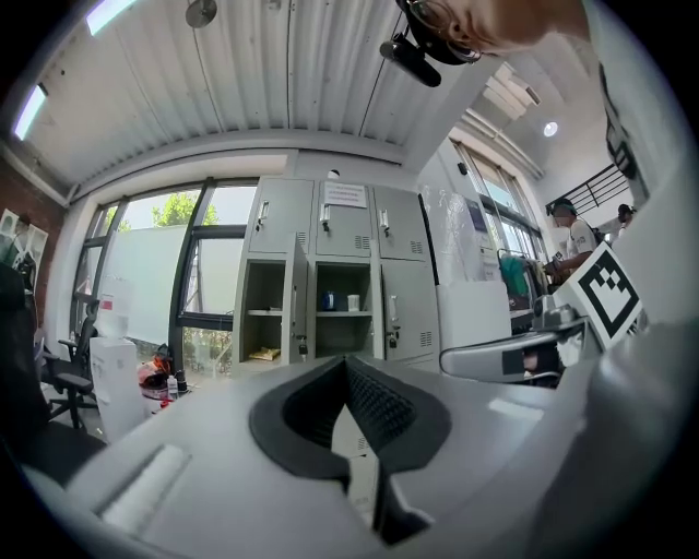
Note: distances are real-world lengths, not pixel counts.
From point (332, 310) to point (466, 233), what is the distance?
0.998 meters

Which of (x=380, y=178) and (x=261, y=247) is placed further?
(x=380, y=178)

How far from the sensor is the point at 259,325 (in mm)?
729

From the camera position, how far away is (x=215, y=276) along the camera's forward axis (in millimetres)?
1360

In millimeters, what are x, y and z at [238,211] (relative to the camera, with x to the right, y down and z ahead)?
(-1150, -706, 1492)

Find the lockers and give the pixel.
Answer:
(327,272)

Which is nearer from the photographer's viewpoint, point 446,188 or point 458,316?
point 458,316

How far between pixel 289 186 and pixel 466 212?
3.909 ft

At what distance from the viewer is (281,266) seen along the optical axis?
702 millimetres

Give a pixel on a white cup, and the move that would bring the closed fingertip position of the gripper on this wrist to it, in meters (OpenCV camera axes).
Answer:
(354,304), offset (0.024, 0.066, 0.624)

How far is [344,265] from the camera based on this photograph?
0.718 m

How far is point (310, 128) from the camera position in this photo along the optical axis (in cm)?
132.3

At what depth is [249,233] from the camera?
0.652 metres

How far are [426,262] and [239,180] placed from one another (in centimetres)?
205.6

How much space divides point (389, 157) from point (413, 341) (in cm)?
181.7

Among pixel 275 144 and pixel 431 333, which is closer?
pixel 431 333

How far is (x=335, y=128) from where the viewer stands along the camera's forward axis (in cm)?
135.2

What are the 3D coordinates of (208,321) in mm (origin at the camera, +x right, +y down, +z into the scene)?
(-1143, 362, 1093)

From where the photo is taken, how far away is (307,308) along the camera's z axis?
626 mm

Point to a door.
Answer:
(296, 301)
